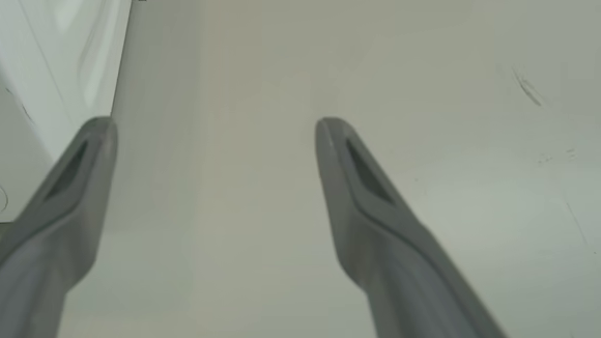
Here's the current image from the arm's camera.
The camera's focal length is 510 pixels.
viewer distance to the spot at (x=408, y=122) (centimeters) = 55.4
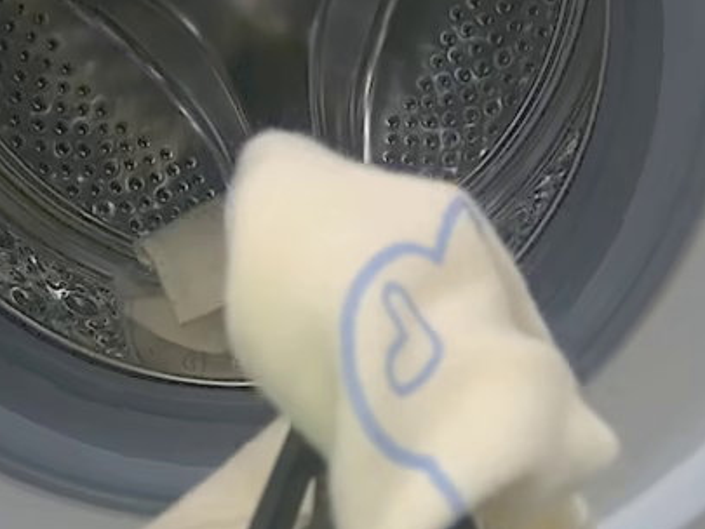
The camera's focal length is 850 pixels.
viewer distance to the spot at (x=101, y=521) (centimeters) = 31.1
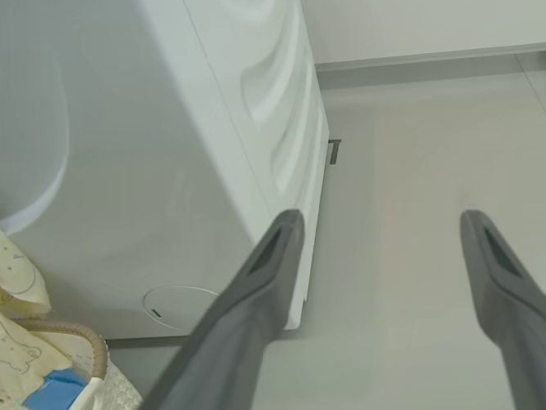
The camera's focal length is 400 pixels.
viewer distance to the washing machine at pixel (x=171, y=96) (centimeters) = 29.0
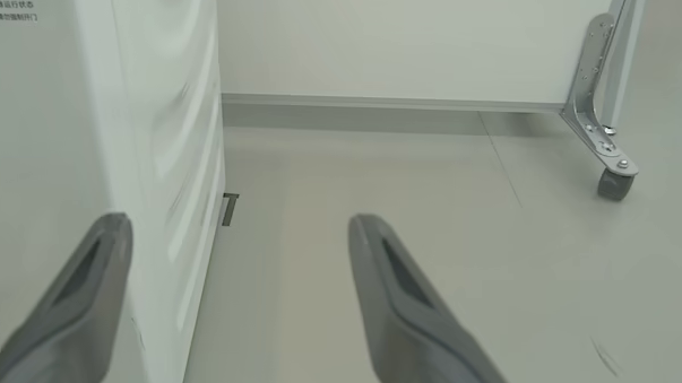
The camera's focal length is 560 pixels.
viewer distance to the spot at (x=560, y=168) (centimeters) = 101.4
